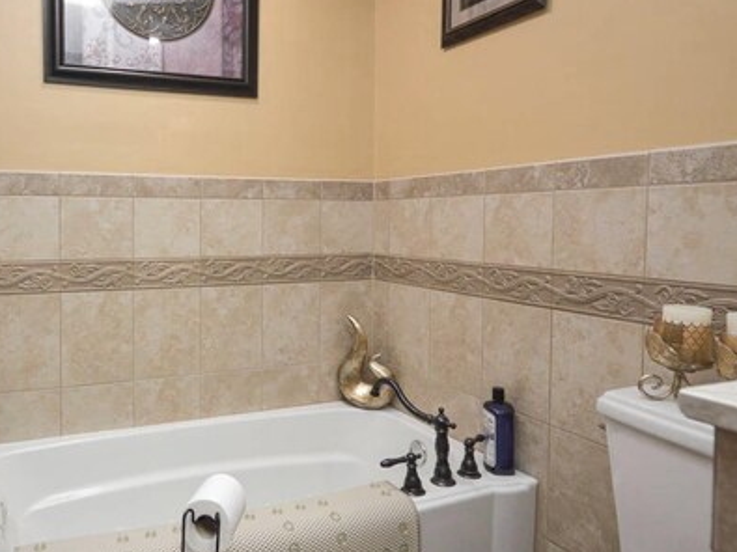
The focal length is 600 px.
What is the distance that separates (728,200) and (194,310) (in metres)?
1.61

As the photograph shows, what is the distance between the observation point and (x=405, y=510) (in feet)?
5.05

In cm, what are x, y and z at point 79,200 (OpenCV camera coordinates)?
(-97, -25, 192)

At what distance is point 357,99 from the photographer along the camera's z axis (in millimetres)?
2428

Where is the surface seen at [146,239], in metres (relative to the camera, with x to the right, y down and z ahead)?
(-0.78, -0.13, 2.03)

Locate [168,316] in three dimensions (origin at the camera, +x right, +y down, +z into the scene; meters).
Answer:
(-0.72, 0.14, 2.08)

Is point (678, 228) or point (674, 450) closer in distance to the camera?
point (674, 450)

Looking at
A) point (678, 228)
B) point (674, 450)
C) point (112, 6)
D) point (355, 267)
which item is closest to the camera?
point (674, 450)

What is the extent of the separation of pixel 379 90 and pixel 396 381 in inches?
45.7

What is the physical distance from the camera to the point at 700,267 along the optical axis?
1.35m

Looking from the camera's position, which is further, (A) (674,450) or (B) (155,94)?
(B) (155,94)

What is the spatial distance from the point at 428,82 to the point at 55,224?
137 cm

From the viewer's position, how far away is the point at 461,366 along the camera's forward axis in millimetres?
2016

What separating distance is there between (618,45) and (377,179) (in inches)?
43.8

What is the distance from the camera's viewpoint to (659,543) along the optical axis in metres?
1.18

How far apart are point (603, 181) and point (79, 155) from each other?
1596 millimetres

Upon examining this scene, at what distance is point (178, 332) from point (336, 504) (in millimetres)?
922

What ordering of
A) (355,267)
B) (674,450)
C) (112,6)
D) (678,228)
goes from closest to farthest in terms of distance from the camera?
(674,450) → (678,228) → (112,6) → (355,267)

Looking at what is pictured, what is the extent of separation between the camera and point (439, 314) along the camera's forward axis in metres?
2.12

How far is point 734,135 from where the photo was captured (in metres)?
1.30

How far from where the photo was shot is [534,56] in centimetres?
174

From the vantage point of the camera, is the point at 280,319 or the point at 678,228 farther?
the point at 280,319

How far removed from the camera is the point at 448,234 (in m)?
2.06
